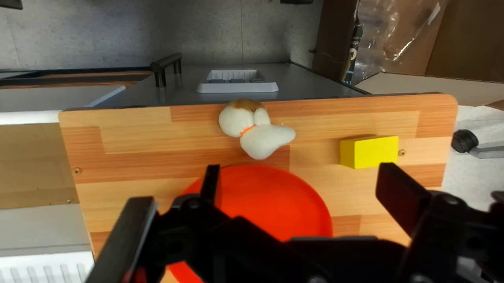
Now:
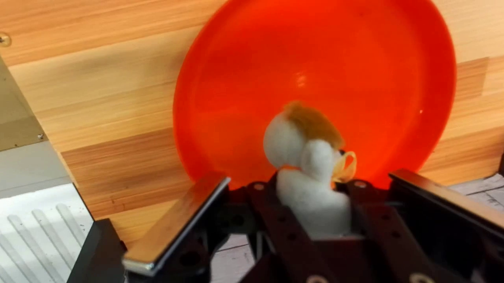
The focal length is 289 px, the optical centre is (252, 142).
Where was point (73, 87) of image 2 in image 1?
[109, 199]
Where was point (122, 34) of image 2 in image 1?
[144, 177]
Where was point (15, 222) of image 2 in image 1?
[47, 270]
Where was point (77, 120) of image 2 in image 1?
[106, 216]
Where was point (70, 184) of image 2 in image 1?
[90, 251]
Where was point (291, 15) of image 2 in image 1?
[241, 180]
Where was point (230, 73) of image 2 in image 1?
hidden
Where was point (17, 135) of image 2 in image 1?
[53, 198]
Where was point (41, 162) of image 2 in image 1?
[69, 225]
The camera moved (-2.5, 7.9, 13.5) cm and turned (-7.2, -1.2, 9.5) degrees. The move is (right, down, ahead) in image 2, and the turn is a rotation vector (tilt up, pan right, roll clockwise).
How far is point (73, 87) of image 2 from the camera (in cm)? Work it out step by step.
Match in image 1: (109, 199)
Lens distortion: small
Corrected for the turn = (109, 199) rotated by (7.2, 1.2, -9.5) degrees = (127, 183)
Shift in y = 183 - 87 = 96 px
Pixels from centre = 183 - 142 = 41 px
Depth = (focal length * move down - pixels from centre * move ahead) / shift = (289 * 7.9 - 41 * 13.5) / 96 = (2283.1 - 553.5) / 96 = 1729.6 / 96 = 18.0 cm
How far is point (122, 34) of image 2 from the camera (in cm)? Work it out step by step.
Match in image 1: (144, 177)
Lens distortion: small
Corrected for the turn = (144, 177) rotated by (7.2, 1.2, -9.5) degrees = (156, 157)
Shift in y = 157 - 34 = 123 px
Pixels from centre = 157 - 142 = 15 px
Depth = (focal length * move down - pixels from centre * move ahead) / shift = (289 * 7.9 - 15 * 13.5) / 123 = (2283.1 - 202.5) / 123 = 2080.6 / 123 = 16.9 cm
